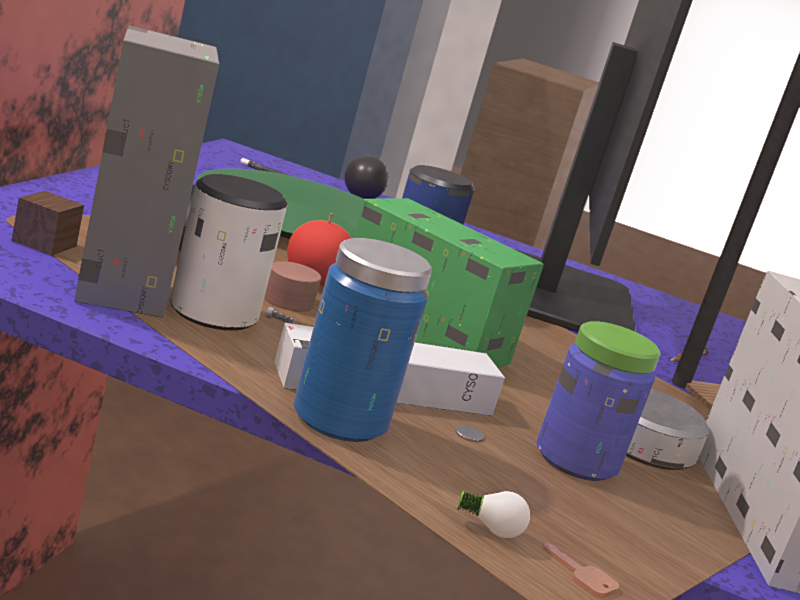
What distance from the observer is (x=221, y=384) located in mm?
790

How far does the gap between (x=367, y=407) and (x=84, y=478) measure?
3.641 ft

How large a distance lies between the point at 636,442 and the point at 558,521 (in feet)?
0.49

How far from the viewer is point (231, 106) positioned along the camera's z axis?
92.04 inches

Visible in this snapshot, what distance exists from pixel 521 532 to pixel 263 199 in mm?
337

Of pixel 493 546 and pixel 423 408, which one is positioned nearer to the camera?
pixel 493 546

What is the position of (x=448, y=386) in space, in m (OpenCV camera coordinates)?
(0.037, 0.067, 0.844)

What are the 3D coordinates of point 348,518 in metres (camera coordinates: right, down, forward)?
(-0.097, 0.413, 2.072)

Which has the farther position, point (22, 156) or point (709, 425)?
point (22, 156)

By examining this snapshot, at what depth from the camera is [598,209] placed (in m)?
1.00

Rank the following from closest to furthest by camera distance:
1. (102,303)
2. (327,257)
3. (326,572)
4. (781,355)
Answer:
(781,355) → (102,303) → (327,257) → (326,572)

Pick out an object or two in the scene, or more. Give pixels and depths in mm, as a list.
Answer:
- coin [469, 433]: 819 mm
- cylinder [292, 286]: 953 mm

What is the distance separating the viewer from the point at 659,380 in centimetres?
105.7

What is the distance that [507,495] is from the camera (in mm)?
684

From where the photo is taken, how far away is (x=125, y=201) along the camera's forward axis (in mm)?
829

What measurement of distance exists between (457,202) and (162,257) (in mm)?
319

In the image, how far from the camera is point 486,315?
36.15 inches

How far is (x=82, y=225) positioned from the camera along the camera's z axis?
1.02 m
